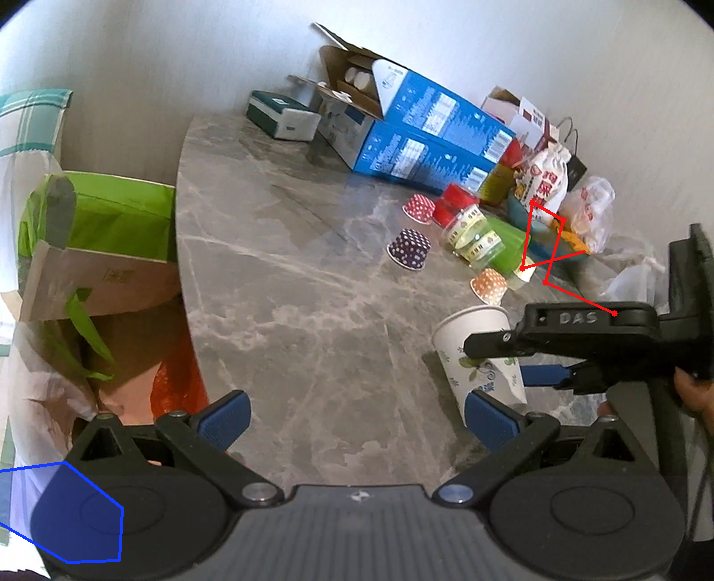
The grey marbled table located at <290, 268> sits twenty-nine centimetres from the camera.
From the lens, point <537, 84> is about seventy-five centimetres away.
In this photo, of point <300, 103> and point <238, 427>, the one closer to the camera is point <238, 427>.
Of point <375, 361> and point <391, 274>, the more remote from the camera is point <391, 274>.
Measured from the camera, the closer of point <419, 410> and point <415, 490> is point <415, 490>.
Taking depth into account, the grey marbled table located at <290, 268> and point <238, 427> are nineteen centimetres apart.
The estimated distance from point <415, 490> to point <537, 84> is one hundred eighteen centimetres.
